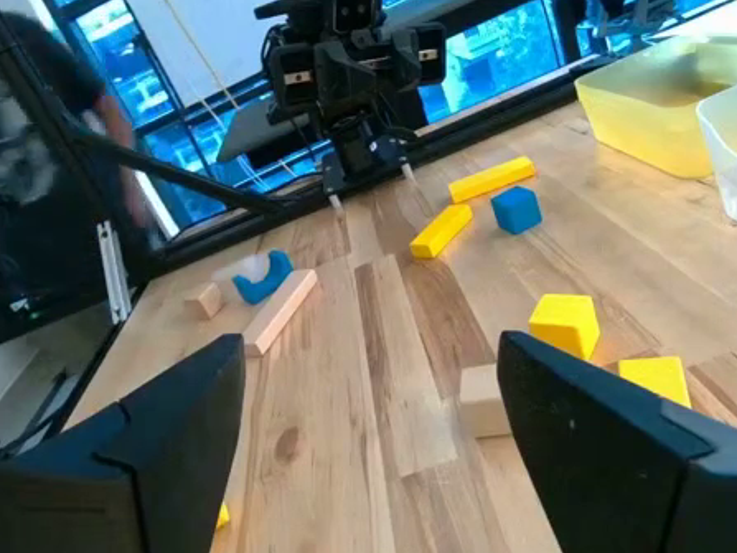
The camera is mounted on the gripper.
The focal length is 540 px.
I'm curious how wide the blue block seen at (516,208) is. Use cm. Just the number.
3.8

Distance of the yellow block seen at (511,170) from the lens? Use cm. Just the number.
57.6

Farther one, the plain tan block seen at (483,411) or the blue block seen at (516,208)?
blue block

